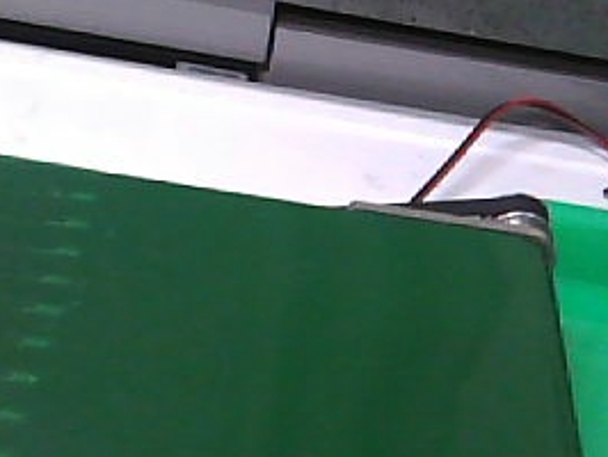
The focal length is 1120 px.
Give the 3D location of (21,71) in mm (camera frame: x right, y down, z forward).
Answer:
(-143, -79, 568)

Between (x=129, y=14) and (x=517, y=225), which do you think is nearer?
(x=517, y=225)

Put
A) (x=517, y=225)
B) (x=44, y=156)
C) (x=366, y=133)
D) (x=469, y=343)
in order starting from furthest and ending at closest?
(x=366, y=133), (x=44, y=156), (x=517, y=225), (x=469, y=343)

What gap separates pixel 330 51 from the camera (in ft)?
1.92

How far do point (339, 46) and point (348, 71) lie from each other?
0.02 m

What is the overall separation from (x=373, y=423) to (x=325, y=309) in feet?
0.16

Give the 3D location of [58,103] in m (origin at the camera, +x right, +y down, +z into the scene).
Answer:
(-0.121, -0.061, 0.552)

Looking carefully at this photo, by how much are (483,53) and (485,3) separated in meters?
0.04

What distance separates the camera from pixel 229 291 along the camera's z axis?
0.38 metres

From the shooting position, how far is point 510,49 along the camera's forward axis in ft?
1.93

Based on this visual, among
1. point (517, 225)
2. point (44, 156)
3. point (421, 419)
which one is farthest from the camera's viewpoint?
point (44, 156)

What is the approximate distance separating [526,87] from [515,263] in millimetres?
205

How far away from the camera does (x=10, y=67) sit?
1.869ft

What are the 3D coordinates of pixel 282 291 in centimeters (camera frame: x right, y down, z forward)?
(-0.7, 2.1, 38.1)

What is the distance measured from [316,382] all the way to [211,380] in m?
0.03

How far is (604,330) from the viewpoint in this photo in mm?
491

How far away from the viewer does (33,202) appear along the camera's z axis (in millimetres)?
394

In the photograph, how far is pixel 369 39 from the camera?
582 millimetres

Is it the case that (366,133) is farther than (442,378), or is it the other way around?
(366,133)

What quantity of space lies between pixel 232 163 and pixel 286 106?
0.200 ft

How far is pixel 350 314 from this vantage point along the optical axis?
0.38 m

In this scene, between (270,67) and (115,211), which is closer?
(115,211)

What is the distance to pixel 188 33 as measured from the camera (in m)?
0.59
